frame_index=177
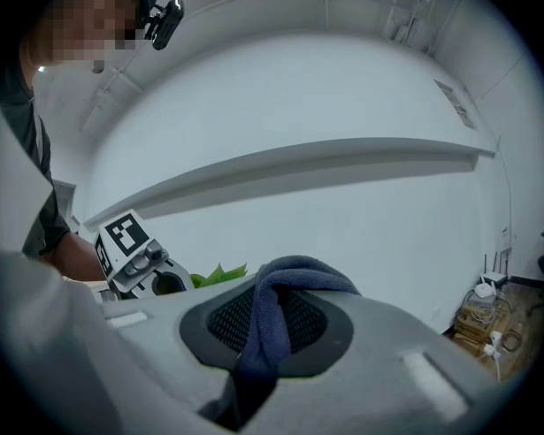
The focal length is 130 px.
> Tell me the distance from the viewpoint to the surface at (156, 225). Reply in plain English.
The distance between the lens and the surface at (156, 225) is 778 mm.
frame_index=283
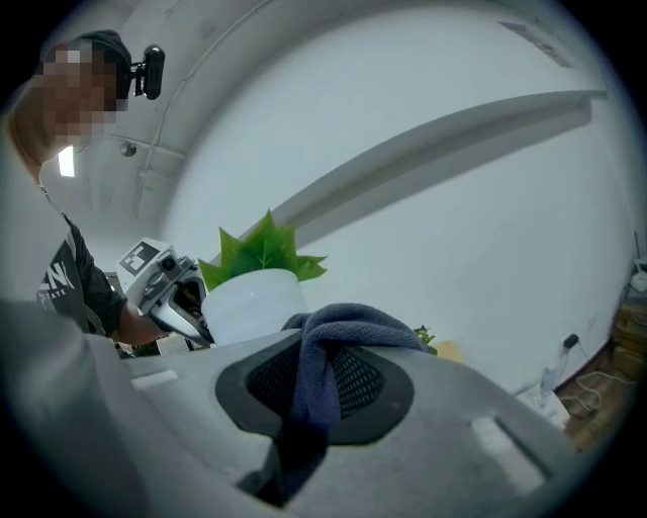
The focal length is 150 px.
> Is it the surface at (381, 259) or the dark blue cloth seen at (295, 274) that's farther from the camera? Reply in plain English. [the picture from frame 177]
Of the two, the surface at (381, 259) and the dark blue cloth seen at (295, 274), the farther is the surface at (381, 259).
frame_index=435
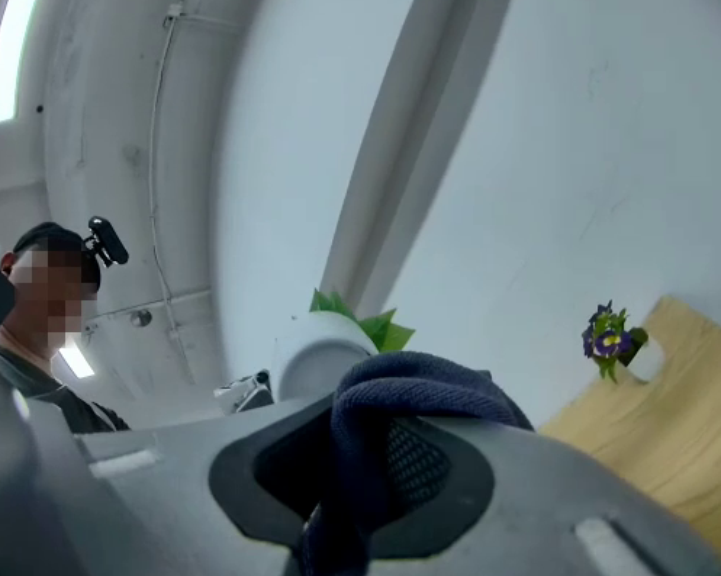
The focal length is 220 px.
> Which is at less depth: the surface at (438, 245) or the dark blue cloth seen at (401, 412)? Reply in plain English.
Of the surface at (438, 245) and the dark blue cloth seen at (401, 412), the lower depth value goes to the dark blue cloth seen at (401, 412).
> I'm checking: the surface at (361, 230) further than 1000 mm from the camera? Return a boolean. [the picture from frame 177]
False
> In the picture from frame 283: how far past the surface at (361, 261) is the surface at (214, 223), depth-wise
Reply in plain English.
Measured from the camera, the surface at (214, 223) sits behind the surface at (361, 261) by 230 mm.
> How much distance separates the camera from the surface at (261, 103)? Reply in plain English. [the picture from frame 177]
The surface at (261, 103) lies at roughly 541 mm from the camera.
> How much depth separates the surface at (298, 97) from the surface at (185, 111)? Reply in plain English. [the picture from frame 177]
The depth offset of the surface at (185, 111) relative to the surface at (298, 97) is 122 mm.
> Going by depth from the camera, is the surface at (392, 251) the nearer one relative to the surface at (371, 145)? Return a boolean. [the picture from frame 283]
False
